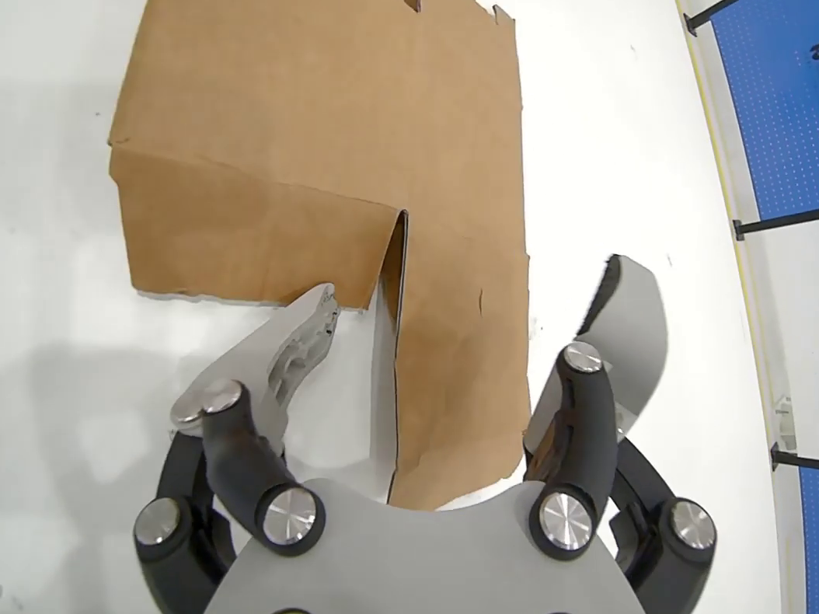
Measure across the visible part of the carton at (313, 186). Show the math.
Actual size ≈ 16.2 cm
Opposite edges: (118, 190), (523, 182)
Size in the image = √((523 - 118)² + (190 - 182)²) = 405 px
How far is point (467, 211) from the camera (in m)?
0.169
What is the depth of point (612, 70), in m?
0.283
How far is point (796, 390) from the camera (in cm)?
218.7
